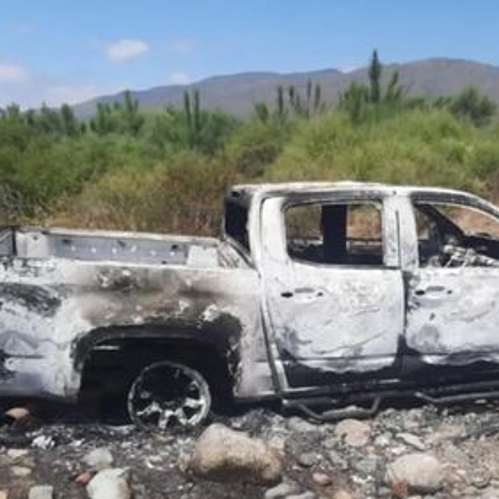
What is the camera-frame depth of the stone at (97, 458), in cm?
477.0
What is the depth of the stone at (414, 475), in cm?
462.5
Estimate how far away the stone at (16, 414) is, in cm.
535.2
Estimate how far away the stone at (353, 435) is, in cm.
524.2
